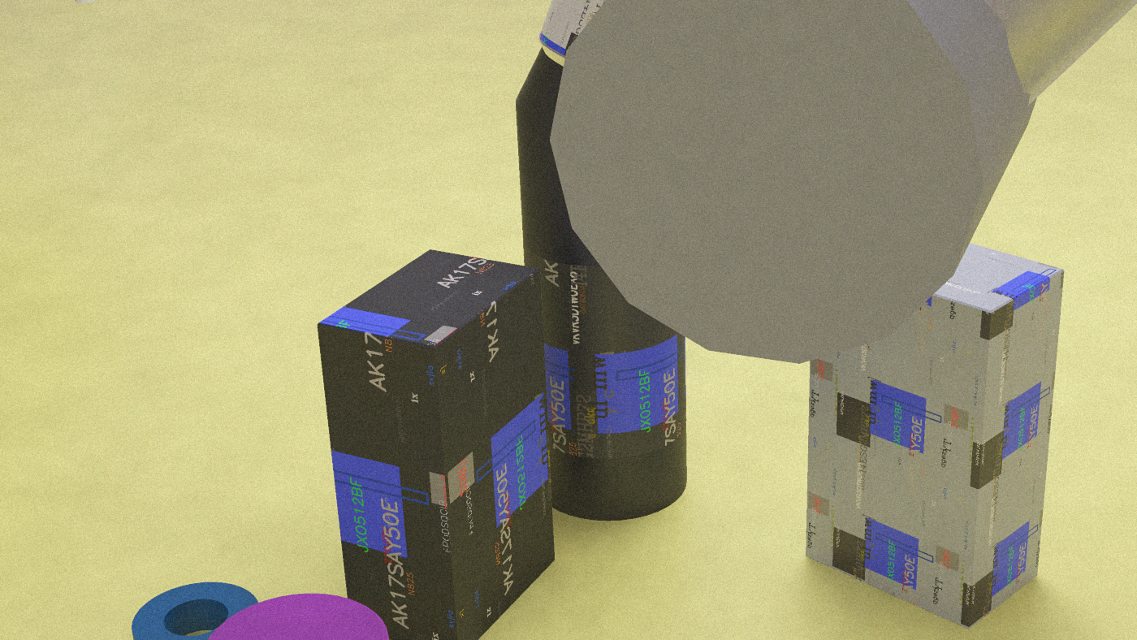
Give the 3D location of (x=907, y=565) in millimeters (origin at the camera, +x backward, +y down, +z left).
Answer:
(-870, 124, -172)

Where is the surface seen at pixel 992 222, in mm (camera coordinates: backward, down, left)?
(-1343, -77, -331)

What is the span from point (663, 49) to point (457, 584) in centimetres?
48.0

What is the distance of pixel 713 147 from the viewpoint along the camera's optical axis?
40.6 centimetres

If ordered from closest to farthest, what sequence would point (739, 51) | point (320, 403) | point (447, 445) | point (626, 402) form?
point (739, 51)
point (447, 445)
point (626, 402)
point (320, 403)

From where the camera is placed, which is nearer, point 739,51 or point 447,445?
point 739,51

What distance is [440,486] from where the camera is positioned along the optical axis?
80.9 centimetres

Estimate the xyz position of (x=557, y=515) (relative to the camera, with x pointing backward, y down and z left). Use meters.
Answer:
(-0.970, 0.110, 0.006)

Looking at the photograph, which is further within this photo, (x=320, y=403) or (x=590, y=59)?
(x=320, y=403)

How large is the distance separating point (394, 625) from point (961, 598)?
28.3 cm

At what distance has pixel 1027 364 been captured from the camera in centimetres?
82.2

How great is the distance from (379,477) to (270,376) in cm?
34.0

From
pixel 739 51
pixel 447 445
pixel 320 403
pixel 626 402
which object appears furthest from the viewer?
pixel 320 403

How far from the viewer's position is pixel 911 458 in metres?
0.845

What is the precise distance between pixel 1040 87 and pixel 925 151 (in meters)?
0.077

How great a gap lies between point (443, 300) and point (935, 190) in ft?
1.500

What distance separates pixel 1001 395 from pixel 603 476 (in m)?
0.238

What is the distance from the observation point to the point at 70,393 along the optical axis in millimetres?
1135

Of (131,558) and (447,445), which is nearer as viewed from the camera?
(447,445)

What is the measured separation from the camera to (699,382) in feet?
3.653

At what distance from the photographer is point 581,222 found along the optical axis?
1.403 ft

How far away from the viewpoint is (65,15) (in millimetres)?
2052

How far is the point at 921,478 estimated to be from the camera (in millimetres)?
845
